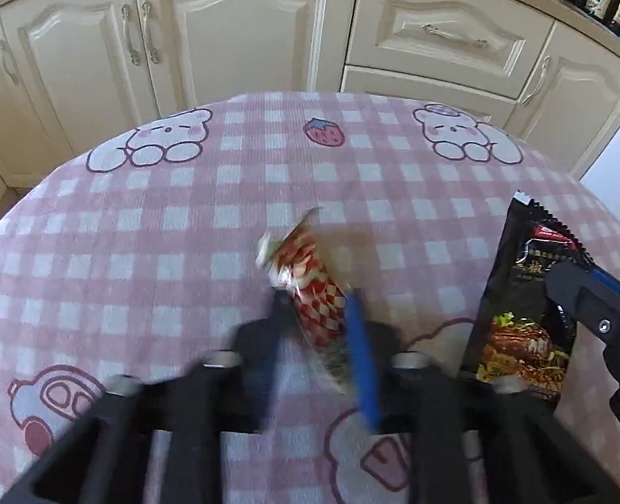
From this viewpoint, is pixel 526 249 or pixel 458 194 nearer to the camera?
pixel 526 249

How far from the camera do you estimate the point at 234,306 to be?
0.13m

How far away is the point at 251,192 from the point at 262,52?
524mm

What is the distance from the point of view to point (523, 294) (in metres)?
0.12

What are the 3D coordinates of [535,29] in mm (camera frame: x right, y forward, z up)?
(451, 425, 425)

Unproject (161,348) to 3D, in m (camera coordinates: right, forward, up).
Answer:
(-0.058, 0.118, -0.039)

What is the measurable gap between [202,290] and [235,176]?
0.204 ft

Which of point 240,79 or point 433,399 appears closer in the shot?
point 433,399

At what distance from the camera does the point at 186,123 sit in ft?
0.59

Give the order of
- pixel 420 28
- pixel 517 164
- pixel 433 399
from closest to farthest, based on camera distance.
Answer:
1. pixel 433 399
2. pixel 517 164
3. pixel 420 28

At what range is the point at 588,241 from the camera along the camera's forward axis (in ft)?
0.53

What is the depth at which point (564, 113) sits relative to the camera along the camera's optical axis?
58.7 cm

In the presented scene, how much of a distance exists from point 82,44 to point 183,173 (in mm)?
661

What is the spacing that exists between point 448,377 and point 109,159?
0.637ft

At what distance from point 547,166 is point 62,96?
0.95 metres

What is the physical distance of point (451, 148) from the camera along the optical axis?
187 millimetres

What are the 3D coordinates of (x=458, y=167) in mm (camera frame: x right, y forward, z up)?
(89, 179, 49)

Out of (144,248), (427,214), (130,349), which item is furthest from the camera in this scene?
(427,214)

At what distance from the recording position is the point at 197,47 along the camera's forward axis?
0.53m

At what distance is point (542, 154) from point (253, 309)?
0.24 metres

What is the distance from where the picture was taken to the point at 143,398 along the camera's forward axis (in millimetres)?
71

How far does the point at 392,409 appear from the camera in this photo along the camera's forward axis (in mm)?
74

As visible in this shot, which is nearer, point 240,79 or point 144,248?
point 144,248
